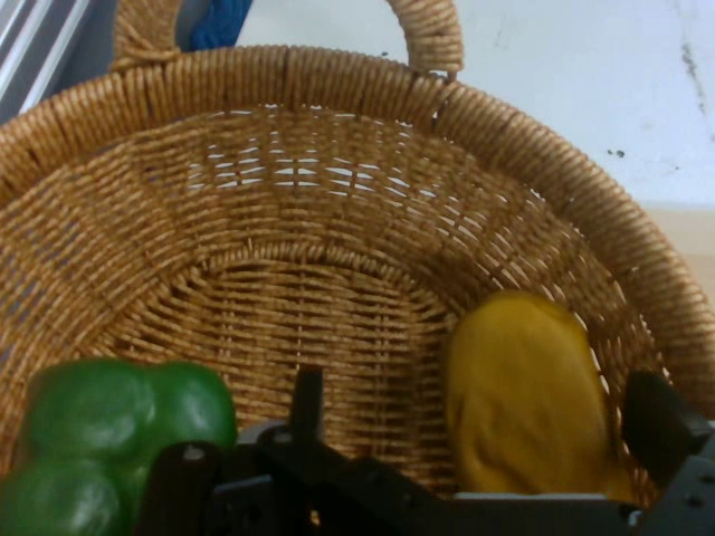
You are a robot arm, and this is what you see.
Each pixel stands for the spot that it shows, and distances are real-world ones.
distance from the spot at column 129, row 376 to the spot at column 394, row 75 ... 121 millimeters
depth at the spot at column 304, row 228 ... 268 millimeters
distant one of the yellow pepper, the spot at column 438, row 173 ... the spot at column 438, row 173
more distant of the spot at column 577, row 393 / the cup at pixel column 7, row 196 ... not in view
green pepper (x, y) ... column 101, row 442
